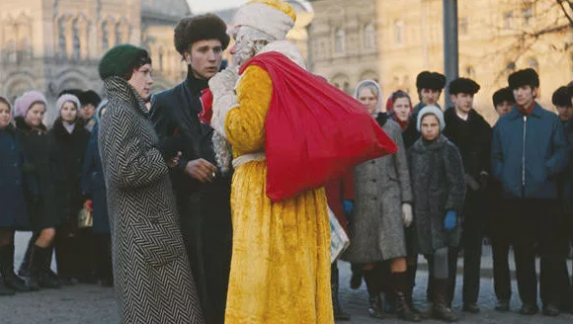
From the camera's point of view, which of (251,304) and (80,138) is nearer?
(251,304)

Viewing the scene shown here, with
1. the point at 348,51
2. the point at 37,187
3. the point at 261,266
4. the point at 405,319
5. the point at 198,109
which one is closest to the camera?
the point at 261,266

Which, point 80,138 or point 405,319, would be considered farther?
point 80,138

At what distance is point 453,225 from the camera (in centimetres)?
899

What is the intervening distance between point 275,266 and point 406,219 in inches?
187

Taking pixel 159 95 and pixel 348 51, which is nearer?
pixel 159 95

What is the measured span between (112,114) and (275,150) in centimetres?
100

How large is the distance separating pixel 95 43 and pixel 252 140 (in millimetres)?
73622

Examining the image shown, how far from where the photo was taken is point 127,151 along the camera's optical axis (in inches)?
192

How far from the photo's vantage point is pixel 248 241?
4.51 metres

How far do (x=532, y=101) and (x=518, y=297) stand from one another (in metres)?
2.22

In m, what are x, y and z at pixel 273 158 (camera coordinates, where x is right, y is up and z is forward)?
(-0.06, 0.02, 4.41)

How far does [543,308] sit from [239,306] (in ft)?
18.0

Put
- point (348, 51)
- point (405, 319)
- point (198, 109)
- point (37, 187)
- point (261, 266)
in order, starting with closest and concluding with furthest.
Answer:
1. point (261, 266)
2. point (198, 109)
3. point (405, 319)
4. point (37, 187)
5. point (348, 51)

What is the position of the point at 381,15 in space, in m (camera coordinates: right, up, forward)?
(5.63, 8.68, 60.47)

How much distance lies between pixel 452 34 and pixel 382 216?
2.75 meters

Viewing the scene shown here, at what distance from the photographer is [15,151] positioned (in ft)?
36.6

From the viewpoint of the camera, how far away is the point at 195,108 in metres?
5.37

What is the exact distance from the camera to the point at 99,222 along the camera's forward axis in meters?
11.7

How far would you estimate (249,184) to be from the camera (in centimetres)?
457

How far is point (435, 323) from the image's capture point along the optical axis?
891 centimetres

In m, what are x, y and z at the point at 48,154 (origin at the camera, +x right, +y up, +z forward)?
(-2.76, 0.09, 11.71)

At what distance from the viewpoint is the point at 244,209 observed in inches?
179
